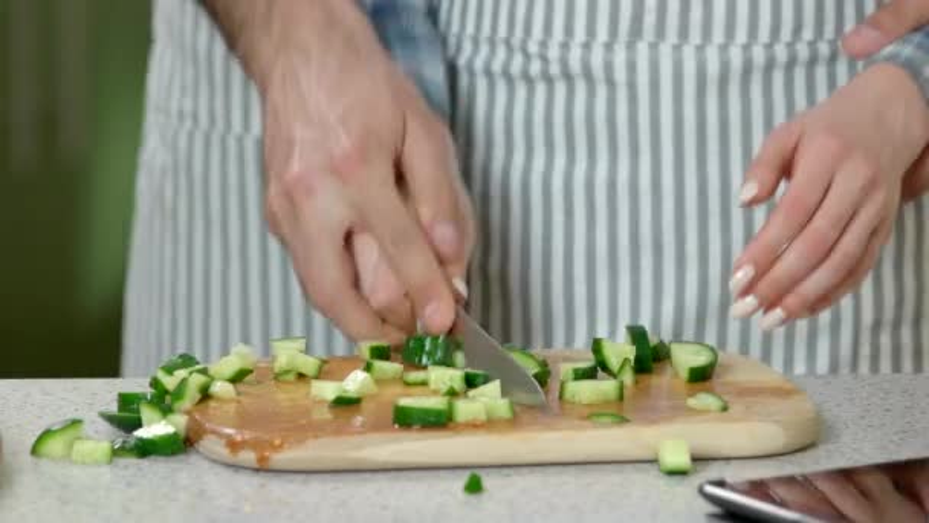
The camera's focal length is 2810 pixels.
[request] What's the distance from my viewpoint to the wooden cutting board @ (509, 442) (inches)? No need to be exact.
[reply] 59 in
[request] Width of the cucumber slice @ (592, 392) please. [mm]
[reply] 14 mm
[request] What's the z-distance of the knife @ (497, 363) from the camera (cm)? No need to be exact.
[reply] 162 cm
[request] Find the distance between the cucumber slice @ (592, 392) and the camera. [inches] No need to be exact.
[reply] 62 in
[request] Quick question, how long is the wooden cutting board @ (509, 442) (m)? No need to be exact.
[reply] 0.34 m
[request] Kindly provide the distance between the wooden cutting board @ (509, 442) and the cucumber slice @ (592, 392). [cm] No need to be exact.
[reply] 9 cm
